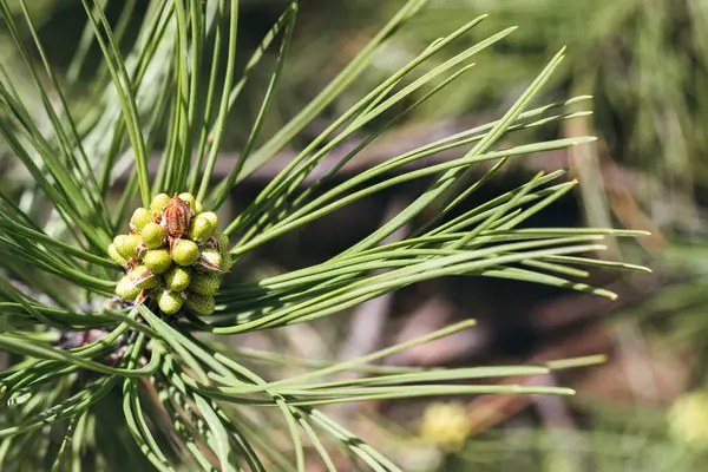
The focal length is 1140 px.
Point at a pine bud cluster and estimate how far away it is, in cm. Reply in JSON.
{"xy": [172, 255], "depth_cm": 27.3}
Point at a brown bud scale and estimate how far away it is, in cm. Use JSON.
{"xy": [176, 217], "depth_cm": 27.3}
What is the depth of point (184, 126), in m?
0.292
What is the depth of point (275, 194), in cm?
30.0
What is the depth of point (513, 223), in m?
0.278
